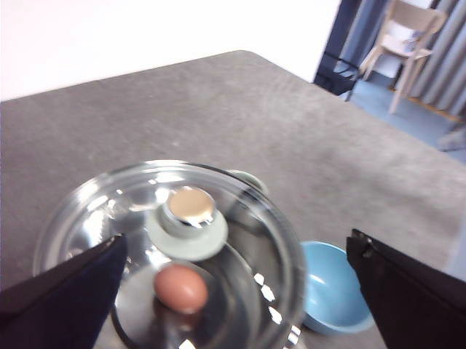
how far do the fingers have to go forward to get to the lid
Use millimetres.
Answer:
Approximately 210 millimetres
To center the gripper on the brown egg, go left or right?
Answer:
Left
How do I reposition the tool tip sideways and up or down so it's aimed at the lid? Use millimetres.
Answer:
Right 16 millimetres, down 173 millimetres
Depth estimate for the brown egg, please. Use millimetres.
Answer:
Approximately 92 millimetres
